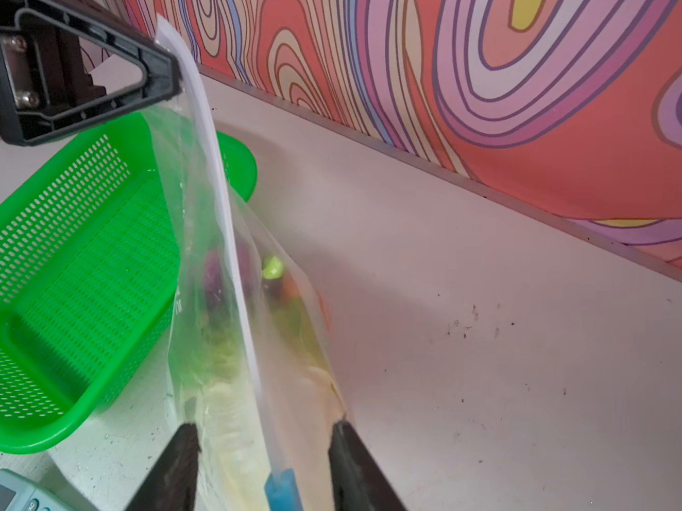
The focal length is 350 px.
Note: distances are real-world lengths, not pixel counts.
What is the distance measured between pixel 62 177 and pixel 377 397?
18.17 inches

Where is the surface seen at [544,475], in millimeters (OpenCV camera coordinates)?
(177, 187, 371)

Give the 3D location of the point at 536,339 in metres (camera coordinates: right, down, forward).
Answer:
(0.201, 0.084, 0.432)

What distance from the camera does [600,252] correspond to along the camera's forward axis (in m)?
0.493

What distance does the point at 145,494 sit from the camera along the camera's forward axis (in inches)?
2.49

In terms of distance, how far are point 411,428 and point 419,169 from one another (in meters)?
0.327

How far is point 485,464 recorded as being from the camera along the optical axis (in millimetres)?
369

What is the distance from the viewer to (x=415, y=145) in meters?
0.563

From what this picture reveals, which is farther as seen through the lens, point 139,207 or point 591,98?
point 139,207

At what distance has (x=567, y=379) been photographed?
0.416 meters

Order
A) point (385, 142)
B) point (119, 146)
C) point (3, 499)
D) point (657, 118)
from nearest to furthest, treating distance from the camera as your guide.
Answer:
point (3, 499) → point (657, 118) → point (119, 146) → point (385, 142)

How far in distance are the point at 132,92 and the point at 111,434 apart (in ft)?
1.161

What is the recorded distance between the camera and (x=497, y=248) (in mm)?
486

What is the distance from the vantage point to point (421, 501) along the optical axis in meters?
0.348

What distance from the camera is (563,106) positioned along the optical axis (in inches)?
17.35

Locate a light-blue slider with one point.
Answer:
[283,503]

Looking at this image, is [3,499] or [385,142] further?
[385,142]

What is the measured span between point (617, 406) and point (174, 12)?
83.7cm
